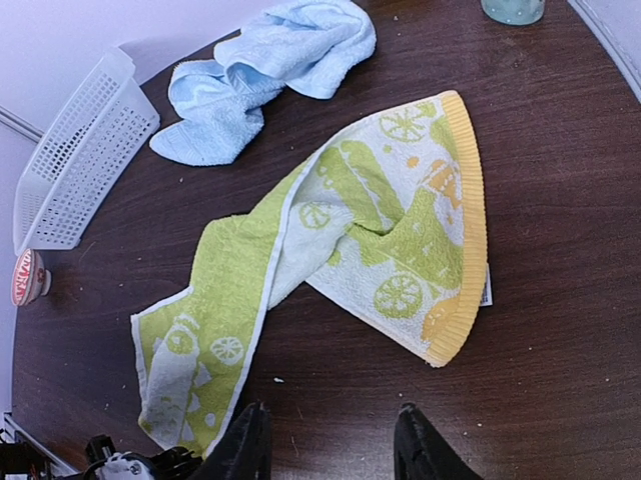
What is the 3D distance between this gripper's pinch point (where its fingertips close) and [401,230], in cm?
15.7

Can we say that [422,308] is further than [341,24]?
No

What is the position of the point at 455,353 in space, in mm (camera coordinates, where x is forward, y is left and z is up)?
(204, -85, -76)

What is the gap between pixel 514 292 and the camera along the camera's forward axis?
0.214 meters

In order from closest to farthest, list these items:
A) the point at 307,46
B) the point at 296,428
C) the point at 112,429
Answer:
the point at 296,428
the point at 307,46
the point at 112,429

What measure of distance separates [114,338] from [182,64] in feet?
1.154

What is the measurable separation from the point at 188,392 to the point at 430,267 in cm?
24.6

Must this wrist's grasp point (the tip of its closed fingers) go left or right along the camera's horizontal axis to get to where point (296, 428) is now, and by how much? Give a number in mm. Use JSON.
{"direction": "left", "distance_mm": 25}

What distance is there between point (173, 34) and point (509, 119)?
0.571 meters

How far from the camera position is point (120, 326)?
364 mm

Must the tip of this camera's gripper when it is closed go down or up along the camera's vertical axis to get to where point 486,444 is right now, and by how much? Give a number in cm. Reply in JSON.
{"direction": "down", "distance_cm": 8.8}

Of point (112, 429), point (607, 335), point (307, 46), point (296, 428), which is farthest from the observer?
point (112, 429)

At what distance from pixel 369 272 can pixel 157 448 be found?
0.295m

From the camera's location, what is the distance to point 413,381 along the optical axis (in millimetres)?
223

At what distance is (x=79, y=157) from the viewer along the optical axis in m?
0.375

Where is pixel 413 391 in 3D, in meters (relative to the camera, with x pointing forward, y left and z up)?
(0.221, -0.063, -0.110)

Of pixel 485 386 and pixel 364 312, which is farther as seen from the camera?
pixel 364 312

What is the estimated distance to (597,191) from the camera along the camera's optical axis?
20.6 centimetres

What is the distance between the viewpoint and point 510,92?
0.860 ft

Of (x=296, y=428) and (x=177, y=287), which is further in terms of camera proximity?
(x=177, y=287)

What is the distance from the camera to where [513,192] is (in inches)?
9.31

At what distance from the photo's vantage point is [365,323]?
0.827ft

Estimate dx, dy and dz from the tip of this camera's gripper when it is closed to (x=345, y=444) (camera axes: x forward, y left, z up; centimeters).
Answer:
(13.3, -1.3, -10.2)

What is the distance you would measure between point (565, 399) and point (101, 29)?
820 millimetres

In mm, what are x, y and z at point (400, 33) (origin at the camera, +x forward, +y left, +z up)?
(338, -86, 237)

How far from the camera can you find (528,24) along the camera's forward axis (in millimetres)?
275

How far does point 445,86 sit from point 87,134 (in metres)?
0.436
